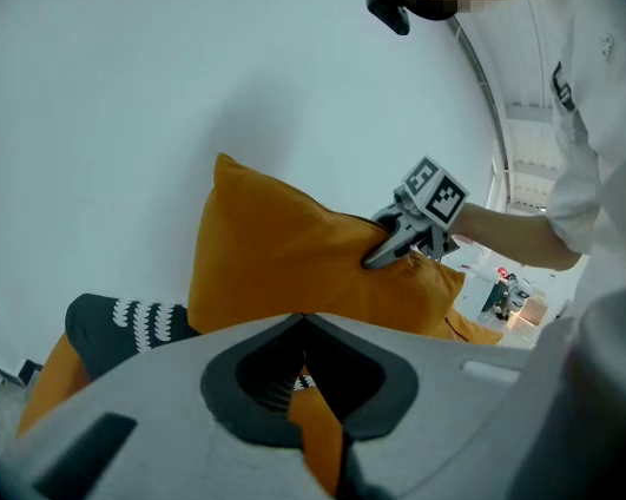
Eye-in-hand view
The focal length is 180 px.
Next: the surface at [328, 169] or the surface at [402, 274], which is closer to the camera?
1) the surface at [402, 274]
2) the surface at [328, 169]
-> 1
How far back from the lens is the surface at [437, 129]?
1) 79.3 centimetres
2) 168.8 centimetres
3) 37.2 centimetres
4) 17.5 centimetres
-> 1
how far the surface at [231, 135] from the surface at [328, 169]
1) 32.2 centimetres
2) 21.6 centimetres
-> 1
